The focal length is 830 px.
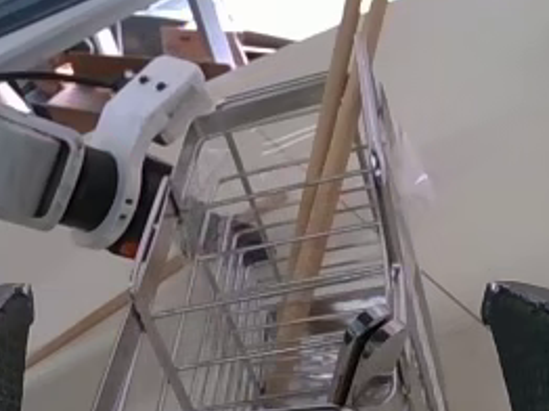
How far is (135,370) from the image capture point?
0.252m

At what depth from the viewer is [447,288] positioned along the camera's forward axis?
0.455m

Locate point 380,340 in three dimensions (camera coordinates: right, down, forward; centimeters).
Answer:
(2.2, 2.9, 18.2)

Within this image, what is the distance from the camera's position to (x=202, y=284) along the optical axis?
34.4 cm

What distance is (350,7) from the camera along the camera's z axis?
0.342m

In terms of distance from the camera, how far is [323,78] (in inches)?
14.08

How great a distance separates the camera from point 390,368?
19.7 centimetres

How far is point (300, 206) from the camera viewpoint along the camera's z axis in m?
0.367

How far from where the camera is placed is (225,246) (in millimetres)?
352

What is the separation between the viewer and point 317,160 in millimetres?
355

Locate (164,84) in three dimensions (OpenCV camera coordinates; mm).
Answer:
(-62, -67, 465)
